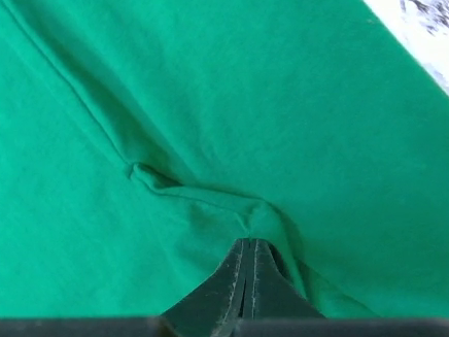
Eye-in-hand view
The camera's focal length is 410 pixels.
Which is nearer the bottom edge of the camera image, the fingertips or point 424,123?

the fingertips

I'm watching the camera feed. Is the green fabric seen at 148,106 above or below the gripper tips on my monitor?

above

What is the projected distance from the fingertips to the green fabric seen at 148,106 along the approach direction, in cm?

4.9 cm

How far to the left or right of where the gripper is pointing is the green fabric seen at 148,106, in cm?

left: 4.0 cm

